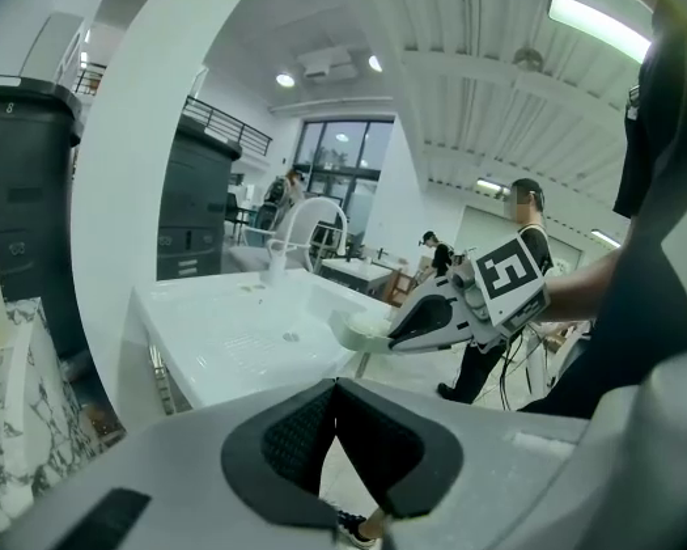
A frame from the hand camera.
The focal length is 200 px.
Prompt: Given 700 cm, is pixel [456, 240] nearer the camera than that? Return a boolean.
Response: True

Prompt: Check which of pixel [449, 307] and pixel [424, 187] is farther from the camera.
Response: Pixel [424, 187]

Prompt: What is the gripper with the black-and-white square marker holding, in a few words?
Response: A pale greenish object.

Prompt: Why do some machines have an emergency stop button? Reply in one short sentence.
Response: It lets someone shut the machine down quickly if something goes wrong.

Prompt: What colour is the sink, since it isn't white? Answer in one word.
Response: White.

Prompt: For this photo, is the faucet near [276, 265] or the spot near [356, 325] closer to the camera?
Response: The spot near [356, 325]

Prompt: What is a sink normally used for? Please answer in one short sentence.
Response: It is used for washing things and draining away the water.

